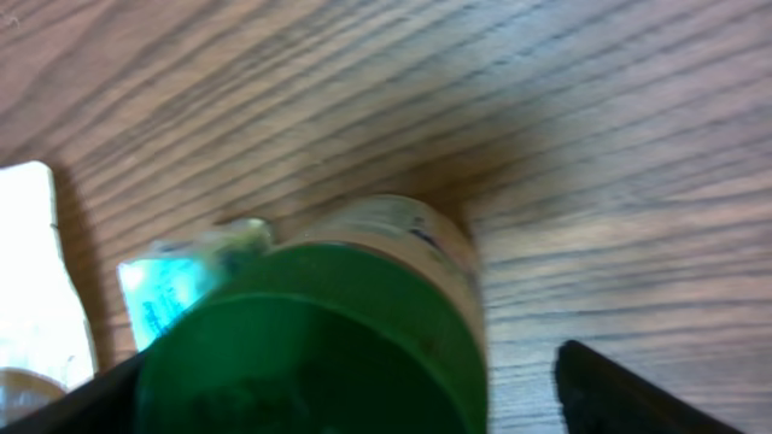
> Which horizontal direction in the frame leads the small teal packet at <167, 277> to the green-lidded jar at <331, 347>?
Right.
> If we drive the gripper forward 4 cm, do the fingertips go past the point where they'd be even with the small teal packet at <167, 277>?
Yes.
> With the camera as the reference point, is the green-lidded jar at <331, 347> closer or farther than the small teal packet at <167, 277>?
Closer.
